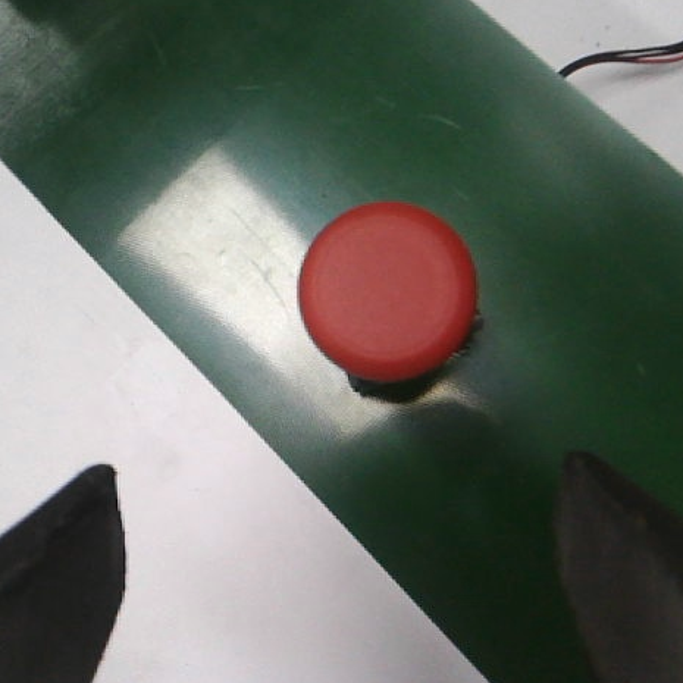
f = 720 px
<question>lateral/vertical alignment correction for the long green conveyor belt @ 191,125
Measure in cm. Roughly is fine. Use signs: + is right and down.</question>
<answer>[-5, -5]</answer>
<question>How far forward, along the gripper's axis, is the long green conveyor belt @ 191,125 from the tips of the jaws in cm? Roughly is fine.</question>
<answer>15</answer>
